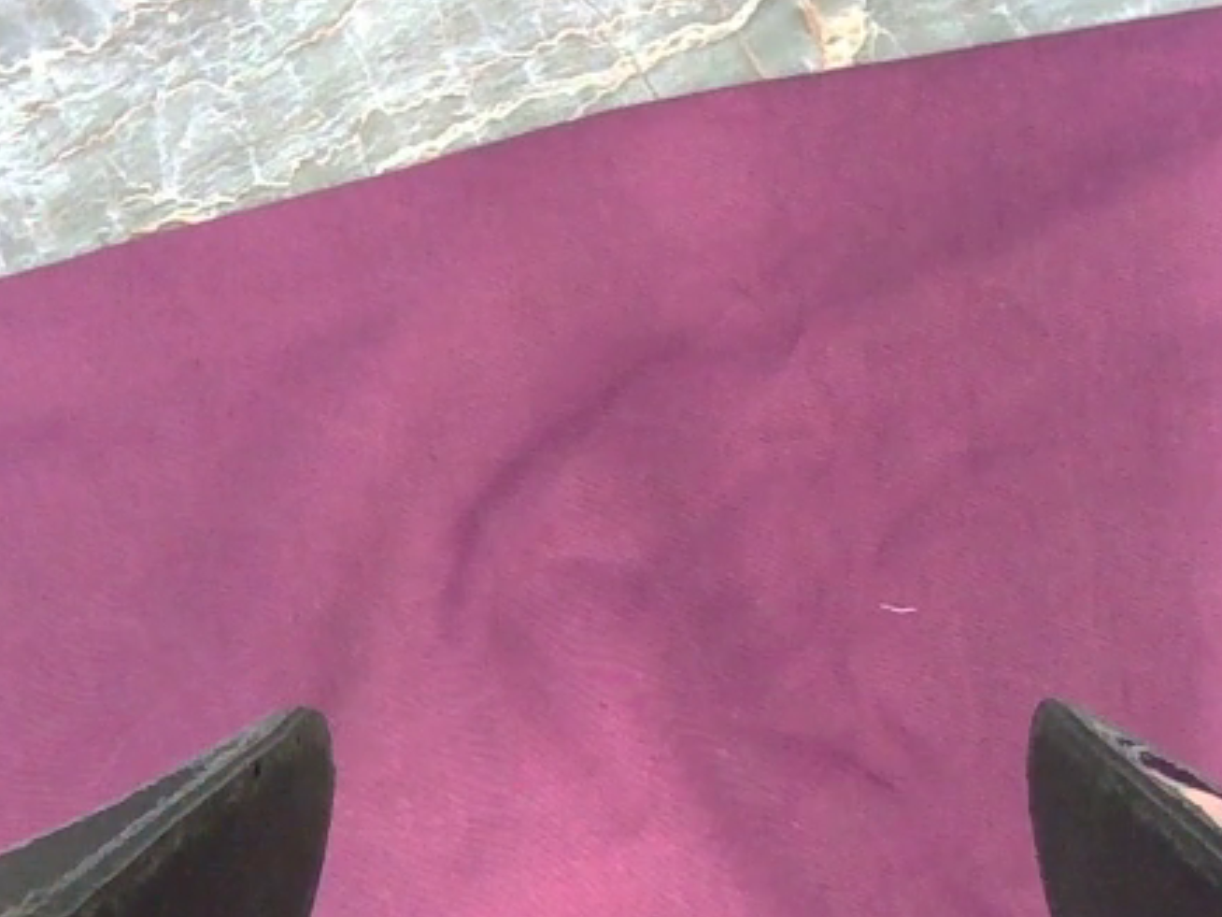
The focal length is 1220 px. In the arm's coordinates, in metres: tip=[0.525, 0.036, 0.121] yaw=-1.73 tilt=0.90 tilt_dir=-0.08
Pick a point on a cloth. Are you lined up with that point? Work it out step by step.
Cloth: at (1161, 371)
Where the gripper would land if lowered straight down: (728, 681)
Error right in the image ≈ 0.087 m
Error up in the image ≈ 0.062 m
Image right, in the arm's axes = (cos(yaw), sin(yaw)) = (cos(-1.73), sin(-1.73)) = (-0.159, -0.987)
Image up, in the arm's axes = (-sin(yaw), cos(yaw)) = (0.987, -0.159)
Move = error right × image right + error up × image up = 0.087 × (-0.159, -0.987) + 0.062 × (0.987, -0.159) = (0.047, -0.096) m
Target = tip + move = (0.525, 0.036) + (0.047, -0.096) = (0.572, -0.060) m
Length of the move = √(0.047² + (-0.096)²) = 0.107 m
Lined up (within 0.02 m)? 0.107 ≥ 0.02, so no
